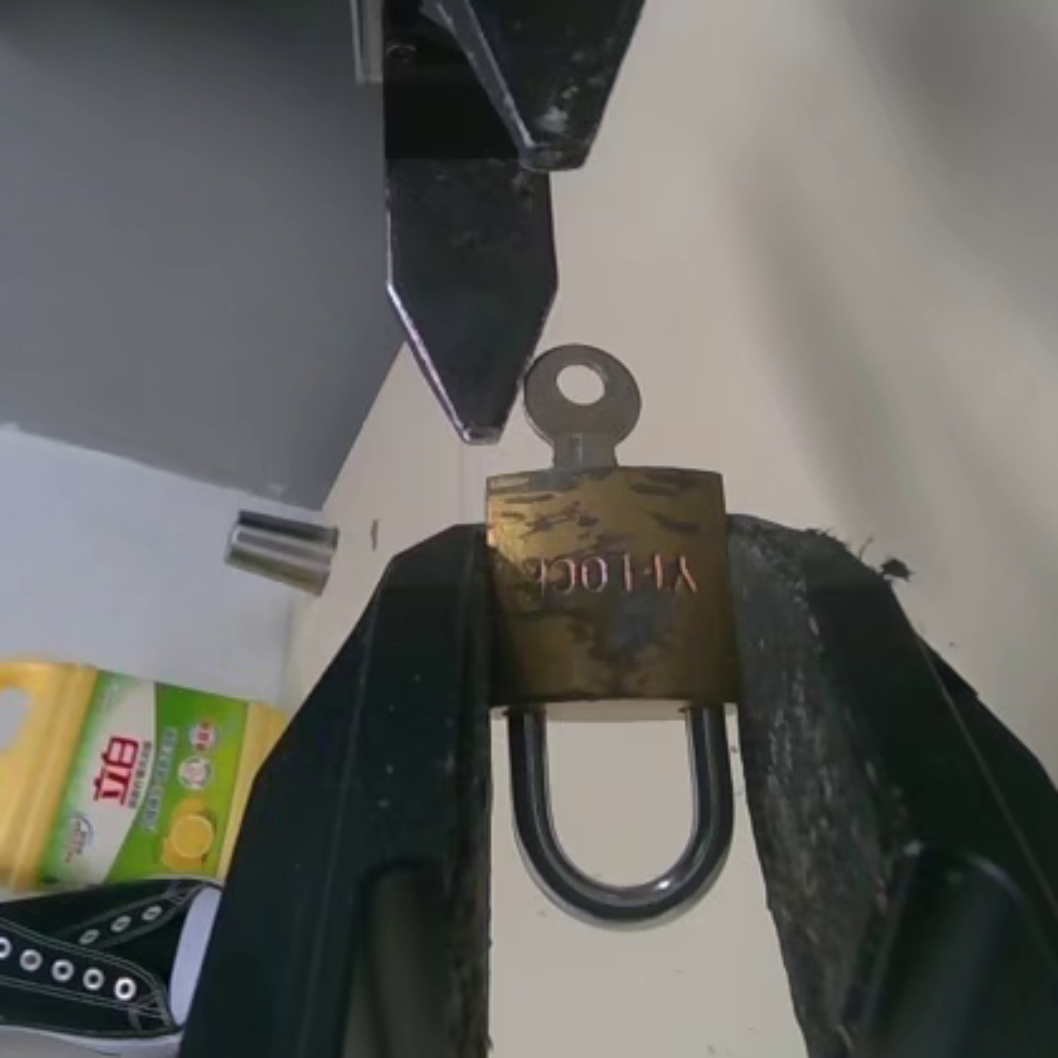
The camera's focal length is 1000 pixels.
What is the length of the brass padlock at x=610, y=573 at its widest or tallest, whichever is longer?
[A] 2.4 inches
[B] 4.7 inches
A
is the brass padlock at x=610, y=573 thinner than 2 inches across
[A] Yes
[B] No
A
